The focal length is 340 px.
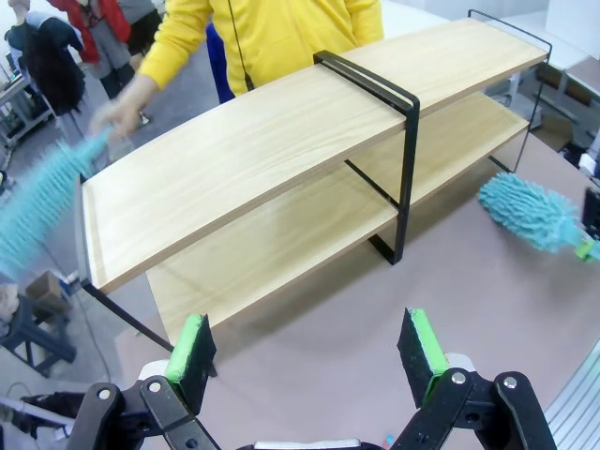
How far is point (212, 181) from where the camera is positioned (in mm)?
366

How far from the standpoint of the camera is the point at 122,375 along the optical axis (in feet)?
4.871

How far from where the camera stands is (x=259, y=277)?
49.7 centimetres

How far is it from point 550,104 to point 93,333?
3612 mm

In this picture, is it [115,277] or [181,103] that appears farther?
[181,103]

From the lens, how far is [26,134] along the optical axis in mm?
3518

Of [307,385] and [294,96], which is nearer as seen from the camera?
[294,96]

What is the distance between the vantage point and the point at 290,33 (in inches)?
25.01

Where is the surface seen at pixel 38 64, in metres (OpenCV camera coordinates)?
(-1.653, -1.050, 1.509)

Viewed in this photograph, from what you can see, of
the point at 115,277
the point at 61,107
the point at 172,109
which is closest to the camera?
the point at 115,277

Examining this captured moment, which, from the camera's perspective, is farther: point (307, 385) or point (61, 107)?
point (61, 107)

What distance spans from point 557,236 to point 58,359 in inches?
89.92

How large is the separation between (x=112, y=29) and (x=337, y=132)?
2.697 metres

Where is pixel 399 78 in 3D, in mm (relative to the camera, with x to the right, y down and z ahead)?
(140, -212, 431)

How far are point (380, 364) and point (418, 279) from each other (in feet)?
0.588

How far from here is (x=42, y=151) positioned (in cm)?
305.7

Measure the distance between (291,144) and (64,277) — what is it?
2231 mm

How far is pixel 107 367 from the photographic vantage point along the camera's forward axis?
1.519 m

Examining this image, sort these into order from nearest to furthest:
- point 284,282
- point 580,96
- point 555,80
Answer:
point 284,282, point 580,96, point 555,80

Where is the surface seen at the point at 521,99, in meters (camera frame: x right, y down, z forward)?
(1.673, -0.981, 2.053)

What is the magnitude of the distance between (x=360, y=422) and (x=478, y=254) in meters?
0.398

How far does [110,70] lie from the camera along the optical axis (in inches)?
89.93

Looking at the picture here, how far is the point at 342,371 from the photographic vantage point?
545mm
